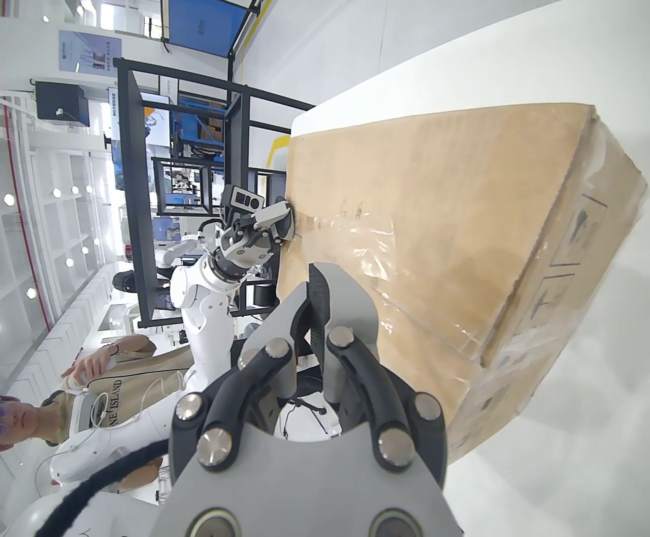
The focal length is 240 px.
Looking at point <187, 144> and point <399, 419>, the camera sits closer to point <399, 419>.
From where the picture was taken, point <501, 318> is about 11.6 centimetres away.
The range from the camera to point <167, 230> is 322.3 centimetres.
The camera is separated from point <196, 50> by 313.2 centimetres.
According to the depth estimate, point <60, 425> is 73.8 centimetres from the camera.
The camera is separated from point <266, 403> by 7.7 centimetres.
